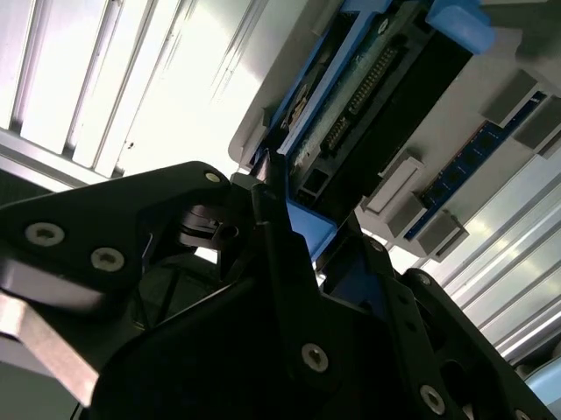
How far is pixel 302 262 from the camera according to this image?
8.7cm

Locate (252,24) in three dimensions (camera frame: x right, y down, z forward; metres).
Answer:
(-0.018, -0.123, 0.231)

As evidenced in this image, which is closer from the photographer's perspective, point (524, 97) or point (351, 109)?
point (351, 109)

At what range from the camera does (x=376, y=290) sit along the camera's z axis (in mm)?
97

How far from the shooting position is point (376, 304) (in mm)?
94

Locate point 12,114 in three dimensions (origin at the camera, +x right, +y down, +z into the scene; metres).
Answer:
(-0.201, -0.071, 0.259)

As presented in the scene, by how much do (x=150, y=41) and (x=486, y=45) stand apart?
0.704 ft

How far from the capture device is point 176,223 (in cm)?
10.2

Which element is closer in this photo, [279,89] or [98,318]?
[98,318]

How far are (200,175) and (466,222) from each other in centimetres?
28.4

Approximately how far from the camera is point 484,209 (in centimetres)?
30.5

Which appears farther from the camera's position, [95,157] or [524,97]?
[95,157]

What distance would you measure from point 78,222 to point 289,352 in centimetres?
4.9

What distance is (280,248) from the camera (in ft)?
0.286

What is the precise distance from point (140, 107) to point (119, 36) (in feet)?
0.159

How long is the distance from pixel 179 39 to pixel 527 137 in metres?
0.259

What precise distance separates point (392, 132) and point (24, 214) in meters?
0.097

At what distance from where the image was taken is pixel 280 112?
216 mm

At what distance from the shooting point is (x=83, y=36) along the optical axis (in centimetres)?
23.3

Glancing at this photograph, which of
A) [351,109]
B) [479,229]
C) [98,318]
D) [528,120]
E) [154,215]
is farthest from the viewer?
[479,229]

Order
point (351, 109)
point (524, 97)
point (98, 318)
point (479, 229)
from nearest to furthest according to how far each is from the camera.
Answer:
1. point (98, 318)
2. point (351, 109)
3. point (524, 97)
4. point (479, 229)

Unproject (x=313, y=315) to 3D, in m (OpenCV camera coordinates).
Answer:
(0.007, 0.022, 0.072)

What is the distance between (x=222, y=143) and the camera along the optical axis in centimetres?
27.2
